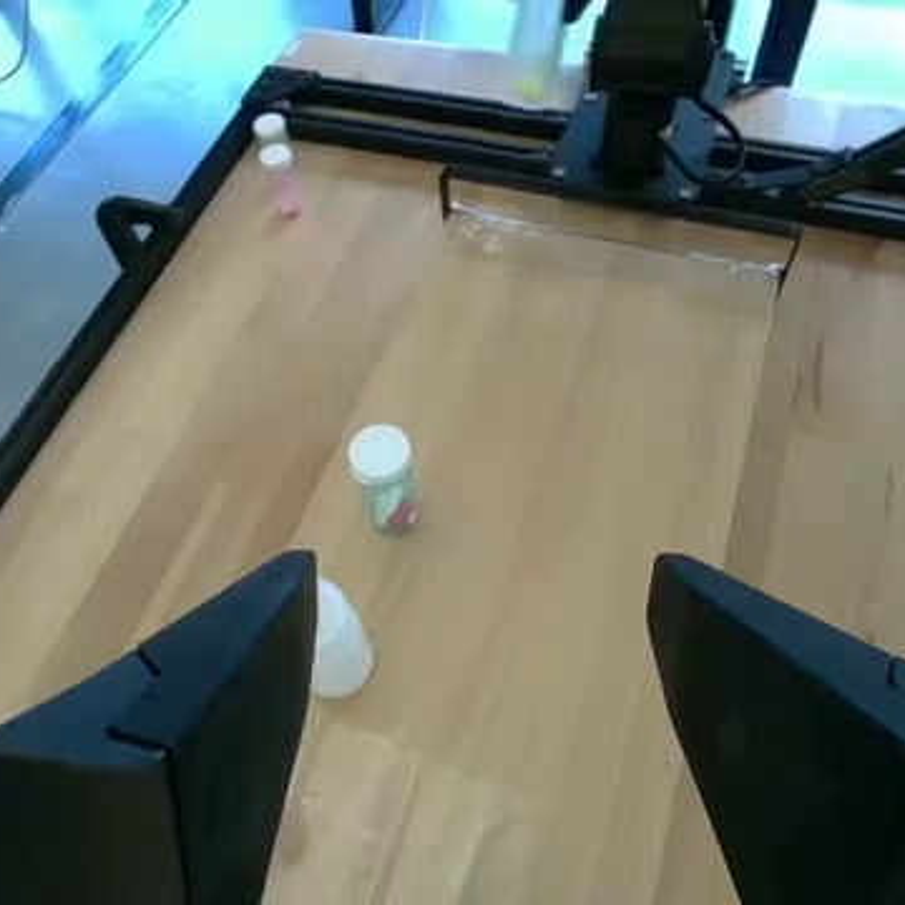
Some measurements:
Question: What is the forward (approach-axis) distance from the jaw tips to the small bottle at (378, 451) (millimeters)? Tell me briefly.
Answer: The axial distance from the jaws to the small bottle at (378, 451) is 229mm.

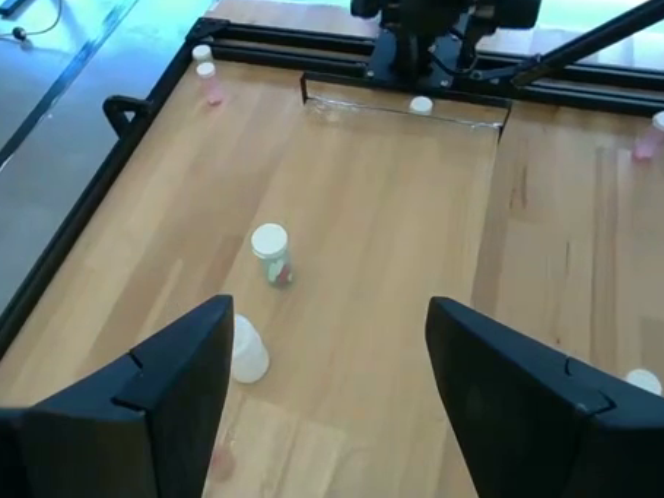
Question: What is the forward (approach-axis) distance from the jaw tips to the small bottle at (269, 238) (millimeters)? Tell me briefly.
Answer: The axial distance from the jaws to the small bottle at (269, 238) is 229mm.

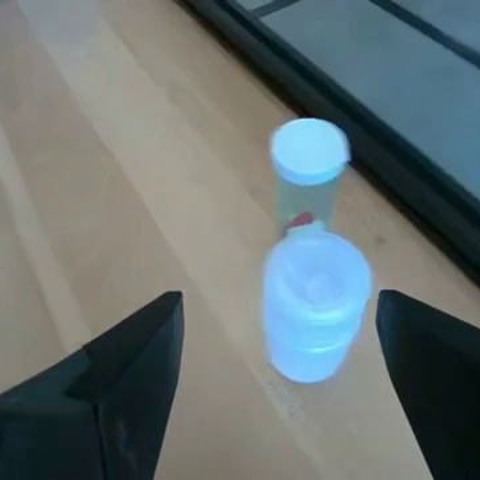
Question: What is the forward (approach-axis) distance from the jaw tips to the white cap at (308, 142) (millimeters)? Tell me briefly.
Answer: The axial distance from the jaws to the white cap at (308, 142) is 59mm.

